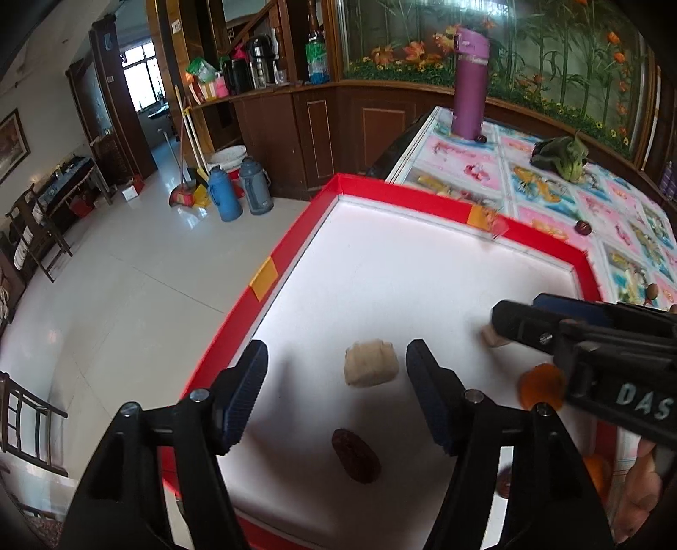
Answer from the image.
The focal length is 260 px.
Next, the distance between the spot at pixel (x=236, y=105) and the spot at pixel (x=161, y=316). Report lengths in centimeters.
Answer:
About 124.3 centimeters apart.
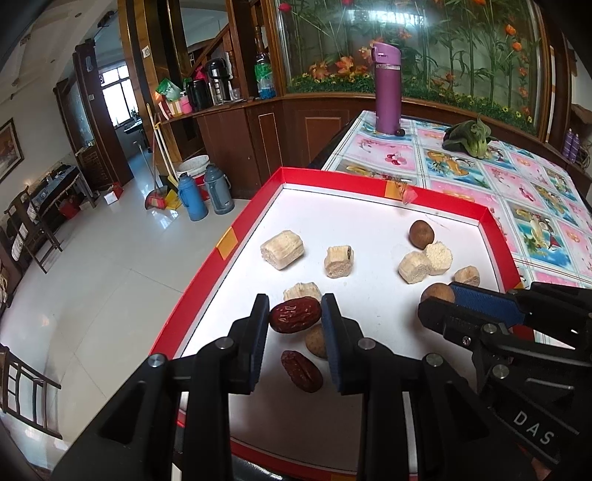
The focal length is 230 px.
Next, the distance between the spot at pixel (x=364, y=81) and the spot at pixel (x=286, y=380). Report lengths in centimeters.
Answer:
About 141.1 centimeters apart.
